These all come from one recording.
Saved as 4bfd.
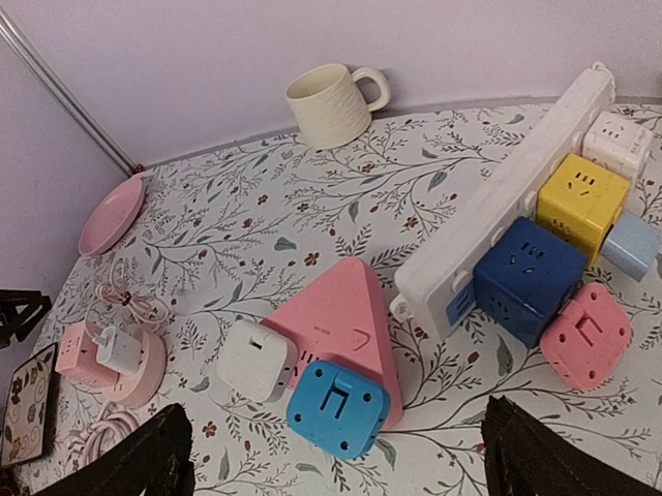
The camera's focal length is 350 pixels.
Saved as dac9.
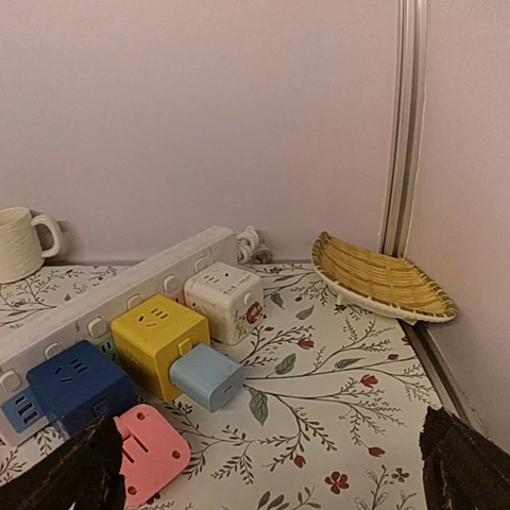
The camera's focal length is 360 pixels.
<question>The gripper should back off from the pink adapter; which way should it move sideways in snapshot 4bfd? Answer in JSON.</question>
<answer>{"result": "left"}</answer>
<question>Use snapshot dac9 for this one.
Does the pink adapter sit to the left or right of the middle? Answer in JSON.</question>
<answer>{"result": "left"}</answer>
